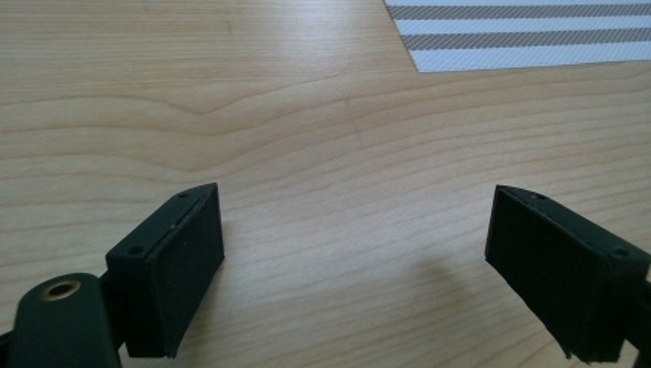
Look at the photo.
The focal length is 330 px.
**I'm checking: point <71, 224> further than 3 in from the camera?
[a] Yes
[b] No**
a

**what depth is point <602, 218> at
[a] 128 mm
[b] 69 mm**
a

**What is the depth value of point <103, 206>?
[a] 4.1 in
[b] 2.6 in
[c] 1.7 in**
a

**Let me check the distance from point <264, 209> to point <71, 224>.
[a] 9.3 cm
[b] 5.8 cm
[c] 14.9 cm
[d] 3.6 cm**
b

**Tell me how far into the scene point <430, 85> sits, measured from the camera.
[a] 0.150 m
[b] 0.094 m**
a

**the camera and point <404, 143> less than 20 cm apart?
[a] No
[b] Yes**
b

